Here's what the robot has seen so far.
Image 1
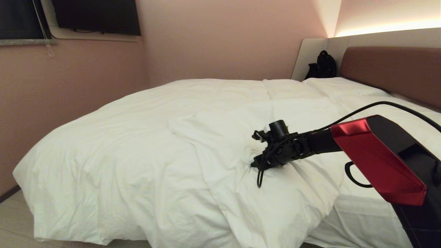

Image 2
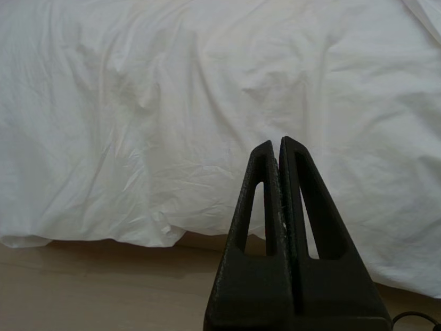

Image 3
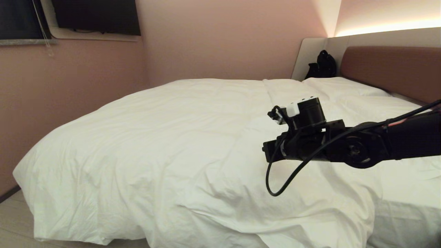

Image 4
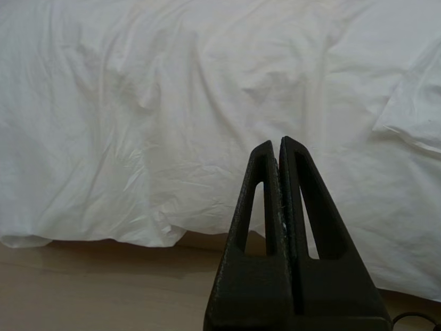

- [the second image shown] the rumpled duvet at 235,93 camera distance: 496 mm
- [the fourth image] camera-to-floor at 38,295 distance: 874 mm
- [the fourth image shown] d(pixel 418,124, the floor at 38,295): 905 mm
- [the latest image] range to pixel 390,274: 552 mm
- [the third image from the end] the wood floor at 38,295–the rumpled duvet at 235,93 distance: 729 mm
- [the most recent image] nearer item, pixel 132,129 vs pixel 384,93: Pixel 384,93
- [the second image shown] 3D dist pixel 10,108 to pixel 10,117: 15 mm
